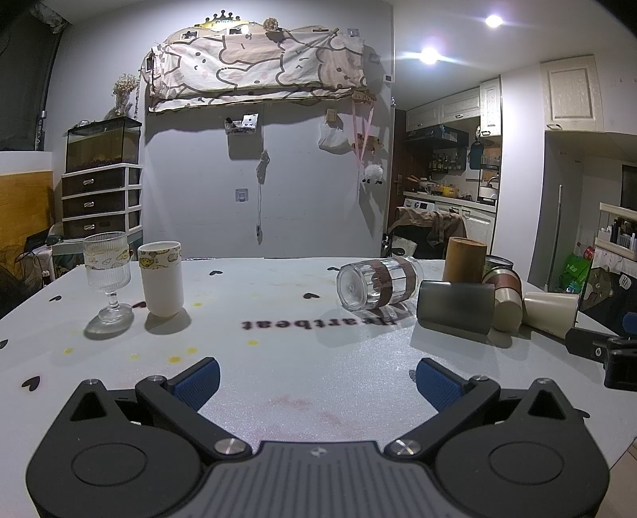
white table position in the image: (x=279, y=327)
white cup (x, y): (x=161, y=279)
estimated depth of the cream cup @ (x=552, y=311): 35.6 cm
